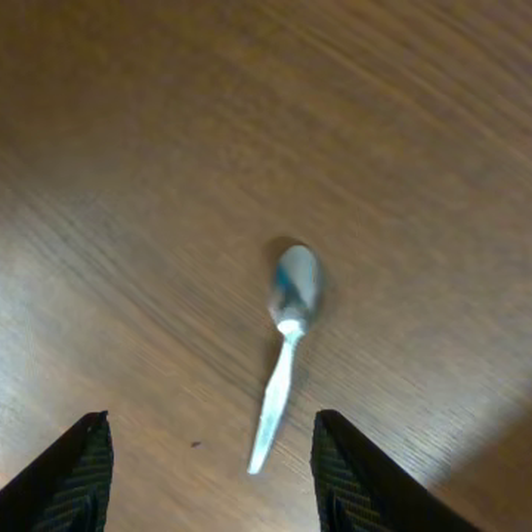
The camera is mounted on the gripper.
Depth-wise, along the approach, the shiny steel spoon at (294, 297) lies in front of the fingers by 14 cm.
Compared with the fingertips, the shiny steel spoon sits off to the side by 4 cm to the right.
